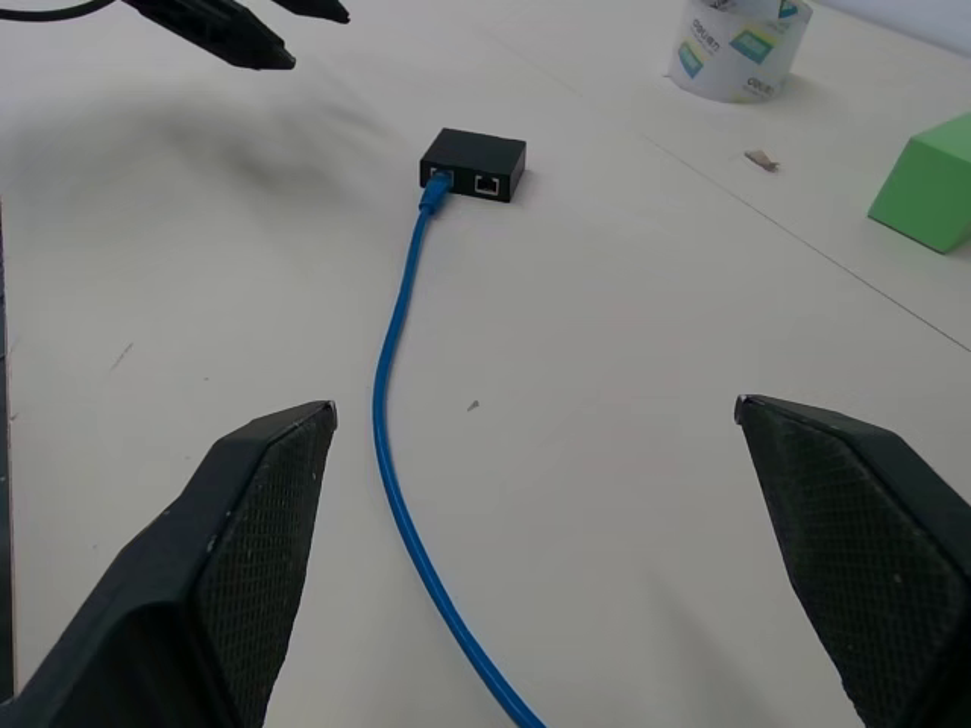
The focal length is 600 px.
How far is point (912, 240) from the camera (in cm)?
32.4
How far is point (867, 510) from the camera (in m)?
0.07
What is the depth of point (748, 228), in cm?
32.2
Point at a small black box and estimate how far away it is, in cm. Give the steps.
Location: (487, 166)
Opposite edges: (423, 156), (522, 173)
Span in pixels = sqrt((522 - 423)^2 + (173 - 156)^2) = 100 px
Real span: about 5.5 cm
Distance = focal length * real span / span in pixels = 600 * 5.5 / 100 = 33.0 cm
